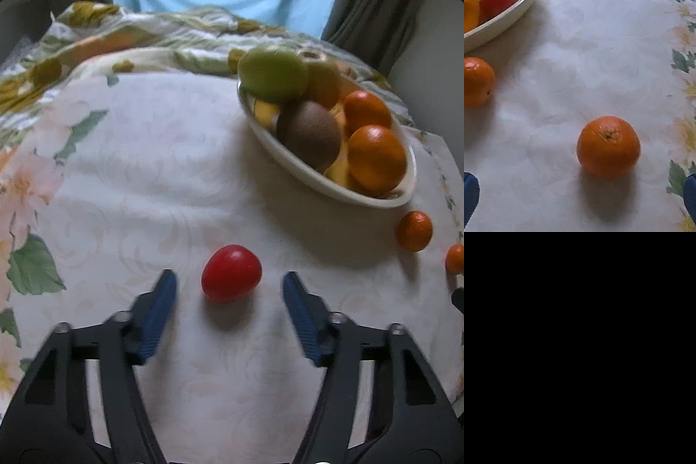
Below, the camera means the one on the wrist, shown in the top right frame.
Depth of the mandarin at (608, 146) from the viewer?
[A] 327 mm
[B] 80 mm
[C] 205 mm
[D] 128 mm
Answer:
[D]
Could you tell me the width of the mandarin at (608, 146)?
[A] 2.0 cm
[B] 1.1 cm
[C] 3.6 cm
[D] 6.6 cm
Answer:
[C]
